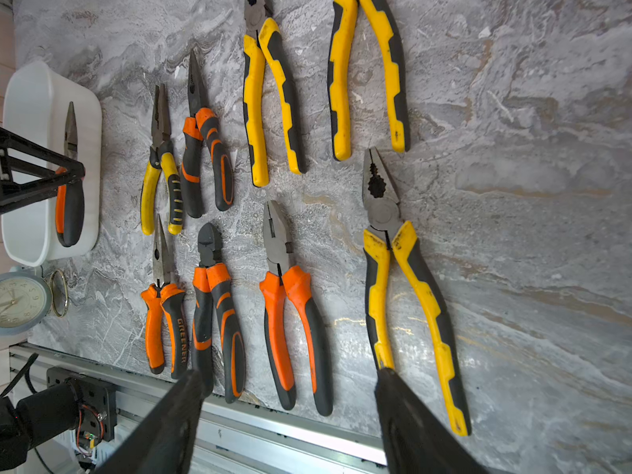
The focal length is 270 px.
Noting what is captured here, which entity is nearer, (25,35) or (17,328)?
(17,328)

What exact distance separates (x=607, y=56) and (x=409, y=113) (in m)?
0.096

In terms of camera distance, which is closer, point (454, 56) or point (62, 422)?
point (454, 56)

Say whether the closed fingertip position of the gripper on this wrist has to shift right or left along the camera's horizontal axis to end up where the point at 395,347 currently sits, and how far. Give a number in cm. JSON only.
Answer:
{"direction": "right", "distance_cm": 6.5}

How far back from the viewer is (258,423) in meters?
0.250

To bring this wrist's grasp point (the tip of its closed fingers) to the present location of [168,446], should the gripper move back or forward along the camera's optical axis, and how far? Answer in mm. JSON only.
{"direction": "back", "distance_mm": 21}

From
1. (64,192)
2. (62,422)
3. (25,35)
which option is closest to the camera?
(64,192)

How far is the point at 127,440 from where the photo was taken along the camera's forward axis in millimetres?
66

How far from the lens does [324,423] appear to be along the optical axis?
0.735 feet

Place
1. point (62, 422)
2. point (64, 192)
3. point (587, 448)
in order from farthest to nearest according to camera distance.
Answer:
1. point (62, 422)
2. point (64, 192)
3. point (587, 448)

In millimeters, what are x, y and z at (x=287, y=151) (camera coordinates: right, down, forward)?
(-25, -65, 214)

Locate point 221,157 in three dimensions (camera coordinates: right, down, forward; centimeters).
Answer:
(-9.1, -7.0, 24.3)

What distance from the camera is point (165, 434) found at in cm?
7.3

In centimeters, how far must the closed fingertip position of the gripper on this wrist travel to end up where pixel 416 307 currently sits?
12.6

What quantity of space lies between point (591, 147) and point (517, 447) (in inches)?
6.54

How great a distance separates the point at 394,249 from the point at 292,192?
99 mm

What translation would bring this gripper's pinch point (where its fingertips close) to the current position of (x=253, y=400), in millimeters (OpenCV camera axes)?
(-53, 97, 157)

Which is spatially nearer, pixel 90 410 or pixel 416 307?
pixel 416 307

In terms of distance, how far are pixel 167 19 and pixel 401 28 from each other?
0.274m

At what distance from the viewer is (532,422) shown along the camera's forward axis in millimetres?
170

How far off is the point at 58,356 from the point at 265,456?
43.2 cm

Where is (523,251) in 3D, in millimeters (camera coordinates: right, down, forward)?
(122, 8, 169)

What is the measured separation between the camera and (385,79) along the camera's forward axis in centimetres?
18.3

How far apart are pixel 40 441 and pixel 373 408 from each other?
1.444 feet

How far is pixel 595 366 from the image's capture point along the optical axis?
0.521ft

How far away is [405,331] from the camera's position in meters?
0.197

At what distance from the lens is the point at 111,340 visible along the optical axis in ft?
1.156
